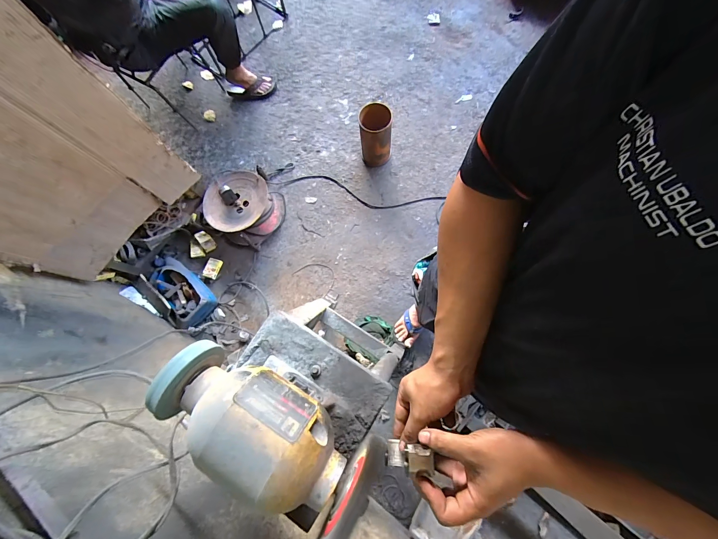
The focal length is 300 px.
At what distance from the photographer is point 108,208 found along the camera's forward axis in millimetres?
1008

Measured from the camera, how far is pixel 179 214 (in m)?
1.329

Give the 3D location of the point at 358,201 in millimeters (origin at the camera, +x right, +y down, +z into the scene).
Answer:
(-1, -326, 1452)

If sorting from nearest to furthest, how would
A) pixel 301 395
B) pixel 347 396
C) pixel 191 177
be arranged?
pixel 301 395, pixel 347 396, pixel 191 177

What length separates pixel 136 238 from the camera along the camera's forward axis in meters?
1.206

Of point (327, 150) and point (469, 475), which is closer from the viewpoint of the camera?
point (469, 475)

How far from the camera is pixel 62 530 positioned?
1.371ft

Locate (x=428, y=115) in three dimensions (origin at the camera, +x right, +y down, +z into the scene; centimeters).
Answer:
(36.0, -79.2, 156.9)

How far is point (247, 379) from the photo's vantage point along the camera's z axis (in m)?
0.380

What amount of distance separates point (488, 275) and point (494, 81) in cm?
178.0

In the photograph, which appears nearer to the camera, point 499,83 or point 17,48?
point 17,48

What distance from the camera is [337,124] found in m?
1.551

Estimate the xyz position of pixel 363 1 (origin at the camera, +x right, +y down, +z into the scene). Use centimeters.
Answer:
(2.8, -154.2, 175.1)

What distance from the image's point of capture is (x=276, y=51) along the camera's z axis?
5.410ft

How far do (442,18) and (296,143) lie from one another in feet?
3.772

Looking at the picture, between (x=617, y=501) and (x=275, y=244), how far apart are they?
52.52 inches

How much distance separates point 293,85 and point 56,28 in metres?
0.897

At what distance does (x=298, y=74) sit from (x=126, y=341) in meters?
1.472

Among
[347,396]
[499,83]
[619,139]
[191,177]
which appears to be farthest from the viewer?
[499,83]

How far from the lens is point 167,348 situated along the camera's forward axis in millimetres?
1096

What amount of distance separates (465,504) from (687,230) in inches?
12.38

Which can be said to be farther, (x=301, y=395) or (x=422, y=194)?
(x=422, y=194)

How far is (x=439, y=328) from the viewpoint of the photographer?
1.181 feet
